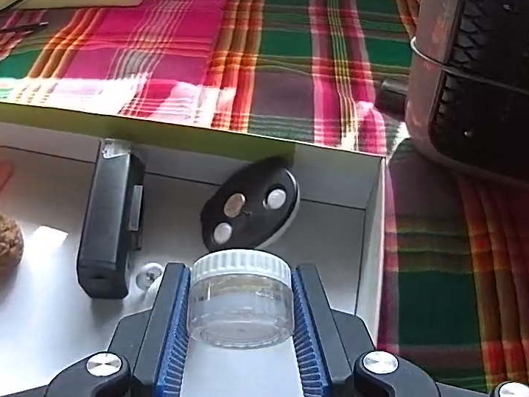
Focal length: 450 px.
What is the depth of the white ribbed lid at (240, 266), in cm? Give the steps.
Physical span ≈ 2.4 cm
Endpoints: (193, 265), (290, 268)
Span in the image = √((290 − 193)² + (268 − 265)²) = 97 px
Depth = focal length × physical span / span in the image = 450 × 2.4 / 97 = 11.1 cm
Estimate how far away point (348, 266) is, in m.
0.181
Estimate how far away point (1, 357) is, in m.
0.155
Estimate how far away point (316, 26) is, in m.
0.328
